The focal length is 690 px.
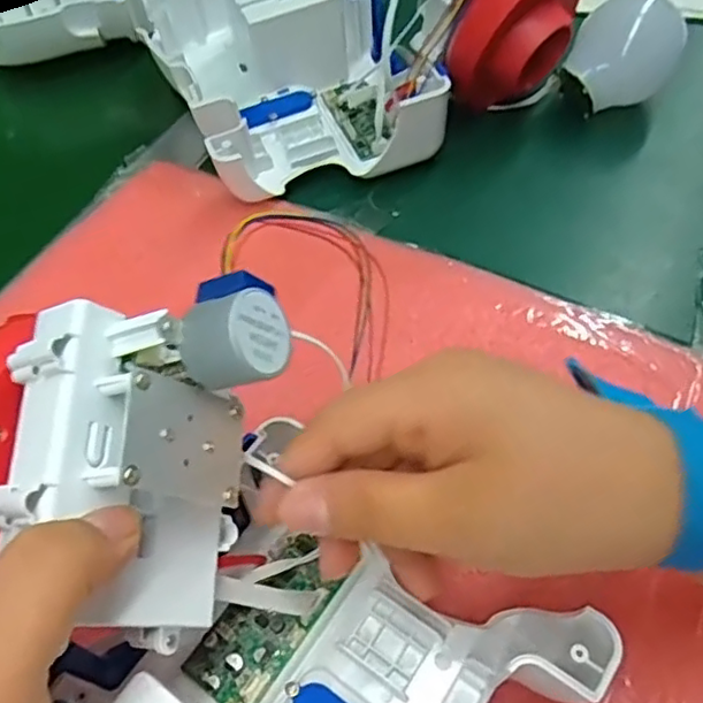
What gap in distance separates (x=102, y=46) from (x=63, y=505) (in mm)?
441

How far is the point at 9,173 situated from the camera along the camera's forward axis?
21.20 inches

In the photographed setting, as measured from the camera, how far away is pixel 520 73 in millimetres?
412

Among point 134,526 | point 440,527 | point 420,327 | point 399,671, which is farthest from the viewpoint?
point 420,327

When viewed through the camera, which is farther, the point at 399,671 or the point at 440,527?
the point at 399,671

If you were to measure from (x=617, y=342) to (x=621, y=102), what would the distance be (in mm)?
178

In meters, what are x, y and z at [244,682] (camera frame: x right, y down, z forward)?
(-0.038, 0.117, 0.238)

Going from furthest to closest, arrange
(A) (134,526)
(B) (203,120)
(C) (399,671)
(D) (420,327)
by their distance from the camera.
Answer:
(B) (203,120), (D) (420,327), (C) (399,671), (A) (134,526)

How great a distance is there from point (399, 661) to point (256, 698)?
2.03 inches

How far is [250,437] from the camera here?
248 mm

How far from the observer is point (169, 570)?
18.4 centimetres

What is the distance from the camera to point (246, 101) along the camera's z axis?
440mm

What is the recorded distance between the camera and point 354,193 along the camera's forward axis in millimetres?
412

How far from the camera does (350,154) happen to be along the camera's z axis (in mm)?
416

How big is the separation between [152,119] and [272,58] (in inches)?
5.38

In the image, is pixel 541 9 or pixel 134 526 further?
pixel 541 9

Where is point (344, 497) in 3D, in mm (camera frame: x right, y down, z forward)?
(-2, 42, 197)

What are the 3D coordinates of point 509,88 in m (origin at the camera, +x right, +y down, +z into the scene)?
(0.090, -0.152, 0.414)

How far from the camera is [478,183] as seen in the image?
43.4 centimetres

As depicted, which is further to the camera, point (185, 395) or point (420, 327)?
point (420, 327)

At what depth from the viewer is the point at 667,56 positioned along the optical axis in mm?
422

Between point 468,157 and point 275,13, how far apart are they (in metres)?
0.143
